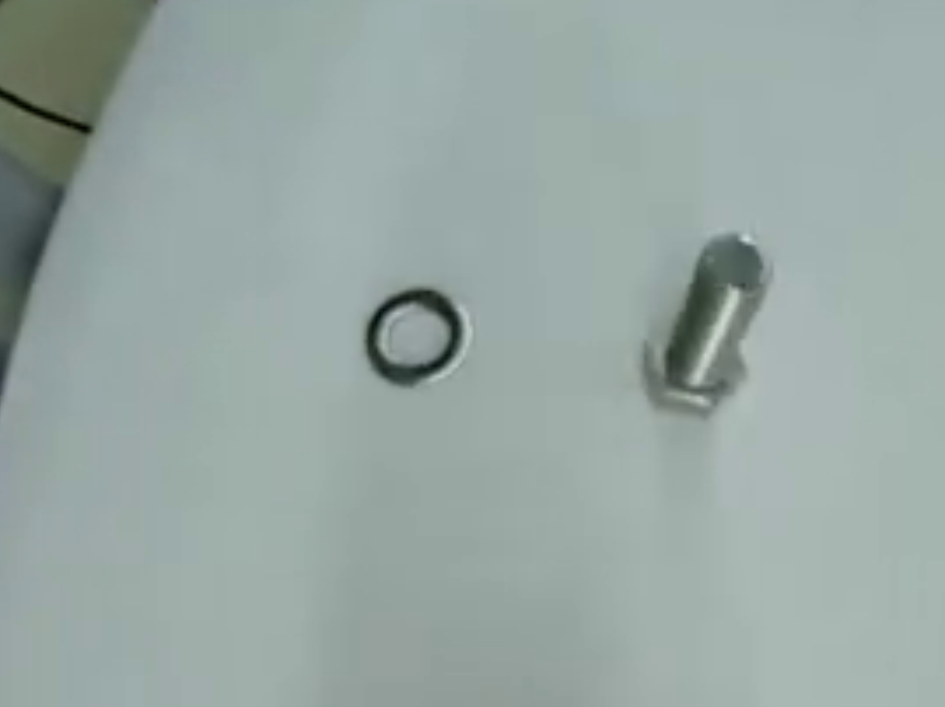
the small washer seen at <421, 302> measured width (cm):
3.4
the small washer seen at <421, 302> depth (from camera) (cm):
24.3
